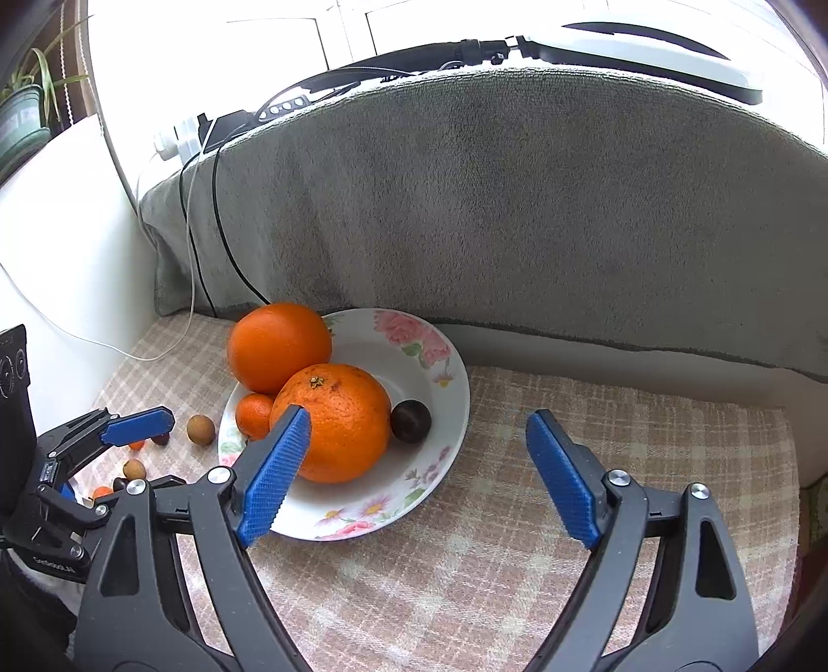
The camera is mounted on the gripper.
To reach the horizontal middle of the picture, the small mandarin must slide right.
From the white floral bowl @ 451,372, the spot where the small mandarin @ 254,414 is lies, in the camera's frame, 0.124 metres left, 0.027 metres down and 0.015 metres back.
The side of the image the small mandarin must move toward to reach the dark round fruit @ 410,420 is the right.
